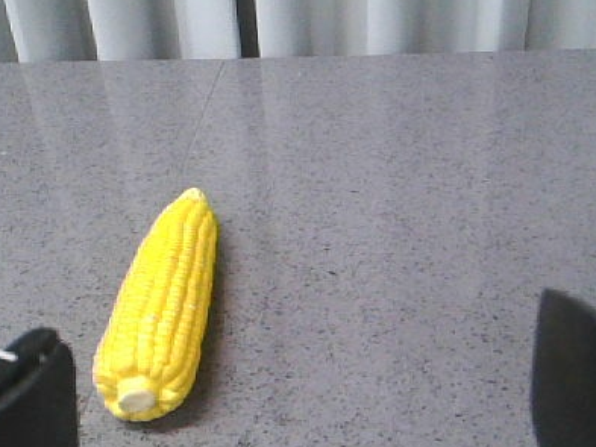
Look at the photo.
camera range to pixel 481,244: 19.0 inches
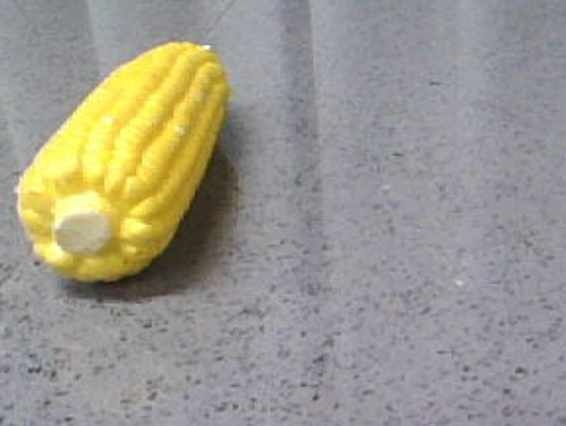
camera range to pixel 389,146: 16.5 inches
